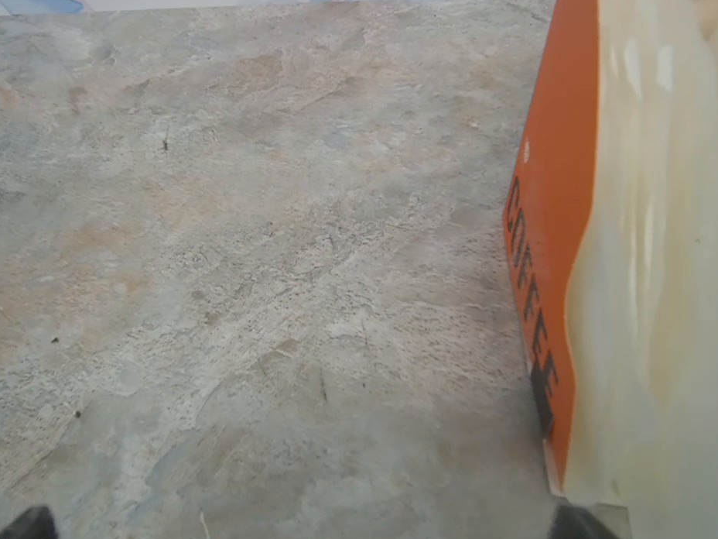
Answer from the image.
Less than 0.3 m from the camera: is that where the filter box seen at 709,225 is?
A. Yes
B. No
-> A. Yes
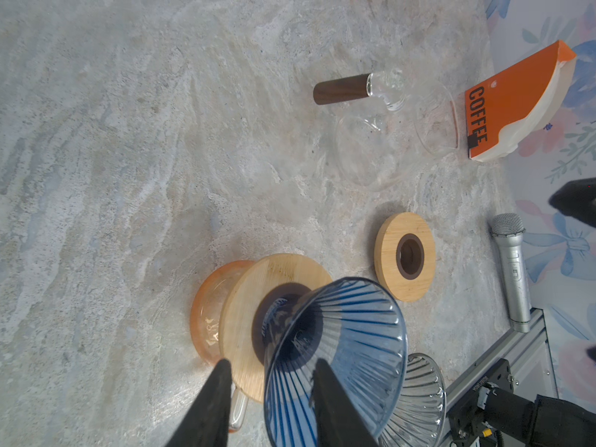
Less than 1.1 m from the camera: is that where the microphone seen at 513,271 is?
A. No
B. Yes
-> B. Yes
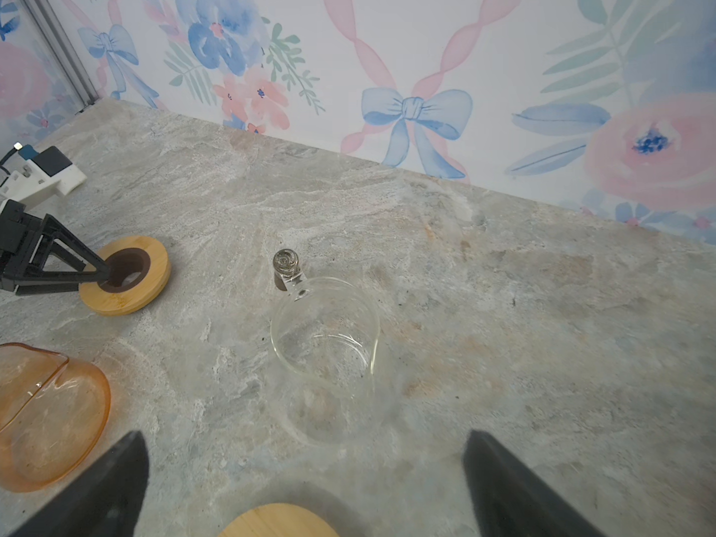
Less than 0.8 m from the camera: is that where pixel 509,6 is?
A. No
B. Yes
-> B. Yes
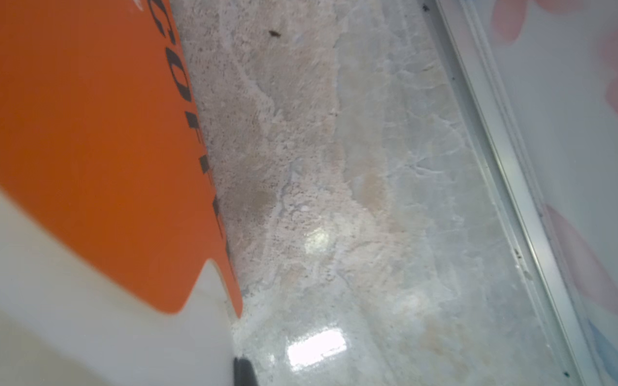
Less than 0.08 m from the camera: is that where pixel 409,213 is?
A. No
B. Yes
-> A. No
